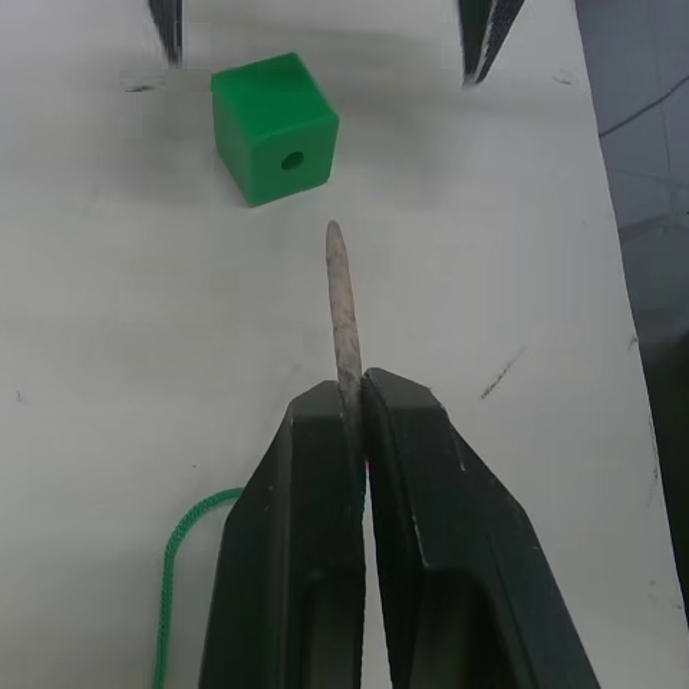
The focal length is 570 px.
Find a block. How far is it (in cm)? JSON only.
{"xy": [276, 122], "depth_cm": 15.6}
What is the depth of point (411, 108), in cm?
19.9
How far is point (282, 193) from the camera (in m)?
0.18
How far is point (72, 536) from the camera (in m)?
0.13
